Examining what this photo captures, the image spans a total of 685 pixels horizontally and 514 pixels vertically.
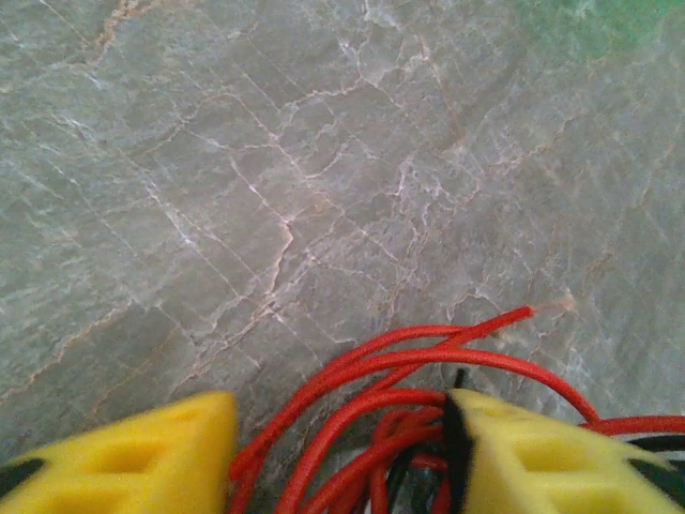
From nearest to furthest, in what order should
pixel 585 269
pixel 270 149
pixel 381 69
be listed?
pixel 270 149
pixel 381 69
pixel 585 269

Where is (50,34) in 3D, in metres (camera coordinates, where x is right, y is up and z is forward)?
(-0.064, 0.049, 0.092)

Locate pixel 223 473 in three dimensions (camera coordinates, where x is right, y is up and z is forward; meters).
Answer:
(-0.022, -0.042, 0.082)

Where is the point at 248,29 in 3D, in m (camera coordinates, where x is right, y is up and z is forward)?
(-0.025, 0.064, 0.117)

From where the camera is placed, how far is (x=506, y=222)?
6.07 inches

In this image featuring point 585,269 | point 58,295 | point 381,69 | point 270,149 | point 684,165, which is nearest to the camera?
point 58,295

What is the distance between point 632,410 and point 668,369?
3.7 cm

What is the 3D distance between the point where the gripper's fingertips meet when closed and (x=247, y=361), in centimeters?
2.6

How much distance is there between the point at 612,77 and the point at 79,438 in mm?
266

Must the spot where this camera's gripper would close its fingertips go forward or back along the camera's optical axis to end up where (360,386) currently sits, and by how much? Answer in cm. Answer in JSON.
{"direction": "forward", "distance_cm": 2.0}

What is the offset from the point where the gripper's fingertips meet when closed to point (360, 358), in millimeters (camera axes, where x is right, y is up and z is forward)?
(5, 8, 18)

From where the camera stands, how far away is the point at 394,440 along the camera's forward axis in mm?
93

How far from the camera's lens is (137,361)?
89 mm

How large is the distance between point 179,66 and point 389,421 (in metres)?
0.103

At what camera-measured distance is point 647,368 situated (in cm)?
18.1

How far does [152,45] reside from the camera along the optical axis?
0.103 m

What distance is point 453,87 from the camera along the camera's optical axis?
15.4cm

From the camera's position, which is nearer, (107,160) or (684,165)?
(107,160)

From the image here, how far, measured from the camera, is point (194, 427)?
0.075m

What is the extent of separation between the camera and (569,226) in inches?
6.79

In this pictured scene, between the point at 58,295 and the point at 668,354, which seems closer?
the point at 58,295

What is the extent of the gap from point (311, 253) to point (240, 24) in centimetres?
6.7

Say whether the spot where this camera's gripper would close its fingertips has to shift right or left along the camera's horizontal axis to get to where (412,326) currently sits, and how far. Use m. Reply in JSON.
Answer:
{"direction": "right", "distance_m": 0.021}

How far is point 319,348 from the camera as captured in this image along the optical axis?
0.110m

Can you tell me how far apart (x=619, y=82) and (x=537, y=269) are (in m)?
0.133

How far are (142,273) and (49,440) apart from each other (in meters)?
0.036
